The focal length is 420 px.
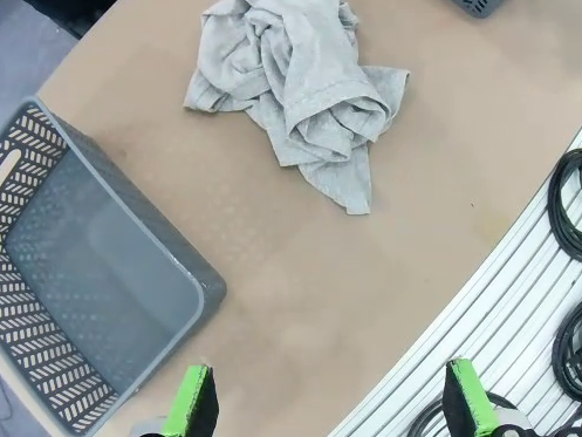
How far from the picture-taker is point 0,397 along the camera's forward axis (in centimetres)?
140.3

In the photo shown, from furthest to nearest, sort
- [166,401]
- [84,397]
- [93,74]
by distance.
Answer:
1. [93,74]
2. [166,401]
3. [84,397]

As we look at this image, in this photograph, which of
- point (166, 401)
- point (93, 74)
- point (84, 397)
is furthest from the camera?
point (93, 74)

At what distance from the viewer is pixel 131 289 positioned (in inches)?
18.60

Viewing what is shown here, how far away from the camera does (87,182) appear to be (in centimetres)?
49.1

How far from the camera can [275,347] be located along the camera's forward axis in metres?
0.458

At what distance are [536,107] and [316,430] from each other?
1.564ft

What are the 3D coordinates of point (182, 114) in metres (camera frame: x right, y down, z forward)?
(-0.133, -0.127, 0.493)

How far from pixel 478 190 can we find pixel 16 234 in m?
0.595

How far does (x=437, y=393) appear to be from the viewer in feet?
1.876

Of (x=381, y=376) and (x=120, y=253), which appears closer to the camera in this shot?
(x=381, y=376)

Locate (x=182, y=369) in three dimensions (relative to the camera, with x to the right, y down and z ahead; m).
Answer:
(-0.130, 0.176, 0.466)

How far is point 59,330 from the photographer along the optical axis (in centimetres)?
47.1

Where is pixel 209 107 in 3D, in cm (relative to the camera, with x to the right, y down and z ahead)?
(-9.4, -12.7, 46.6)

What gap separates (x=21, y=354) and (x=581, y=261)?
78.6 centimetres

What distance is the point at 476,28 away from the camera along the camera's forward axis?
470 millimetres

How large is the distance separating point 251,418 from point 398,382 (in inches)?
9.56

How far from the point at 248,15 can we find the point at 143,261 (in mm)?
307

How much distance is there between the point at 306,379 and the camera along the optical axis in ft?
1.481

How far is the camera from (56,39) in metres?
1.522

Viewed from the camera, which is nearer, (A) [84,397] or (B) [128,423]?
(A) [84,397]

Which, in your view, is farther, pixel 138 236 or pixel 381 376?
pixel 138 236

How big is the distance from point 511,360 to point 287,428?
1.198ft
